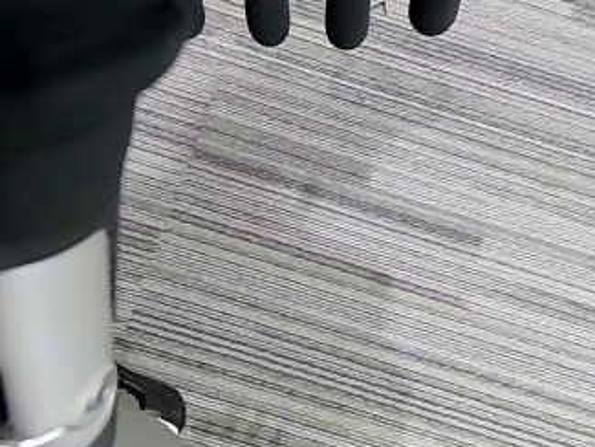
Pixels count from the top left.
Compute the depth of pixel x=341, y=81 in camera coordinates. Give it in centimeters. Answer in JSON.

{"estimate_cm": 60.8}

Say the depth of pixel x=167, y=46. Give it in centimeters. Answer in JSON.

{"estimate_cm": 6.3}

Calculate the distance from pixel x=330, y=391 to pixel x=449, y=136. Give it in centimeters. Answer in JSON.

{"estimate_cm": 28.6}

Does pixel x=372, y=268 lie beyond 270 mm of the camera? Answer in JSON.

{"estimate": true}

